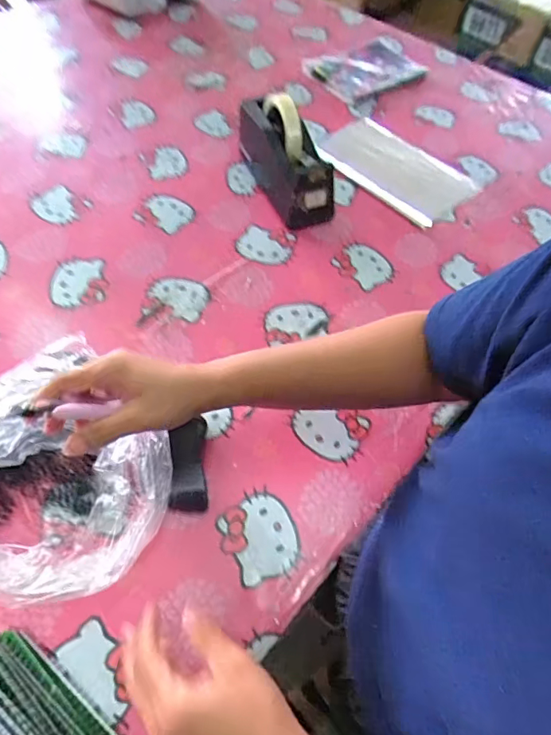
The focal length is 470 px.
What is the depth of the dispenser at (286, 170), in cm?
69.9
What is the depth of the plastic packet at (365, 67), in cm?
95.9
